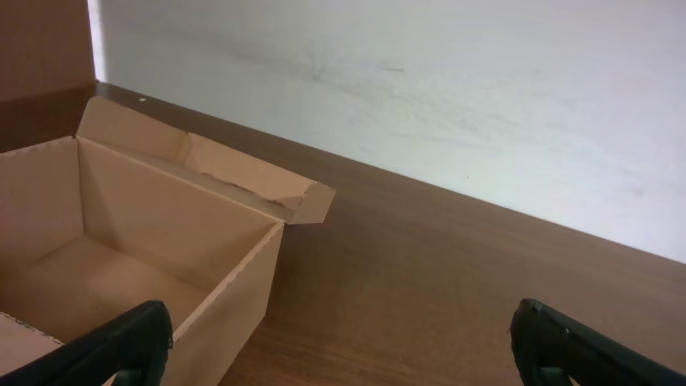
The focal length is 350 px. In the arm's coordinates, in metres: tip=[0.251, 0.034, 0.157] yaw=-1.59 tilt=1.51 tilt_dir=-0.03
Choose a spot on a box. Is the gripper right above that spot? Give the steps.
Box: pixel (146, 212)
Where the gripper would land: below the image
Gap right in the image ≈ -0.139 m
Gap up in the image ≈ 0.173 m
Image right, in the arm's axes = (cos(yaw), sin(yaw)) = (cos(-1.59), sin(-1.59)) = (-0.019, -1.000)
Image up, in the arm's axes = (-sin(yaw), cos(yaw)) = (1.000, -0.019)
Move = gap right × image right + gap up × image up = -0.139 × (-0.019, -1.000) + 0.173 × (1.000, -0.019) = (0.176, 0.136) m
New position = tip + move = (0.251, 0.034) + (0.176, 0.136) = (0.427, 0.170) m
Distance to move = √(0.176² + 0.136²) = 0.222 m
Lined up (within 0.02 m)? 0.222 ≥ 0.02, so no
